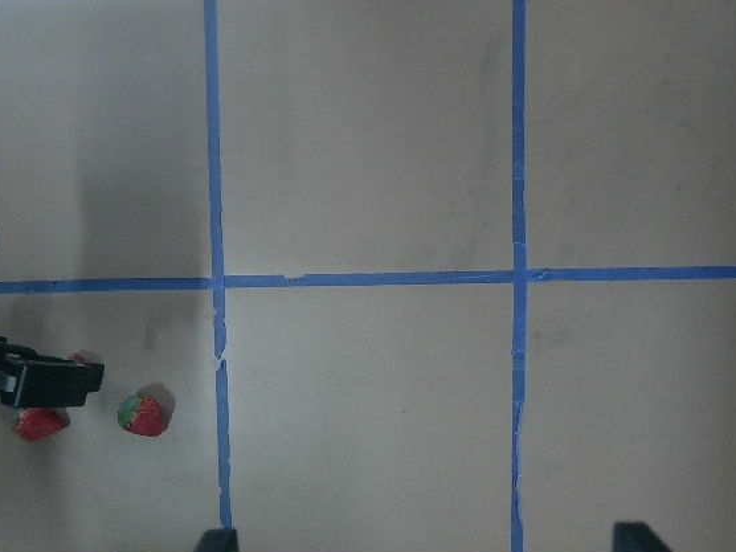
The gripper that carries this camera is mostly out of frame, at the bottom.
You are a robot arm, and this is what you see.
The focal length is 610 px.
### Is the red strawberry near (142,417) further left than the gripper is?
Yes

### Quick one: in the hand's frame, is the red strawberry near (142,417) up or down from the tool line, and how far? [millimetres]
Shift 52 mm down.

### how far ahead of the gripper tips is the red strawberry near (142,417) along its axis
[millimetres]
Roughly 315 mm ahead of the tips.

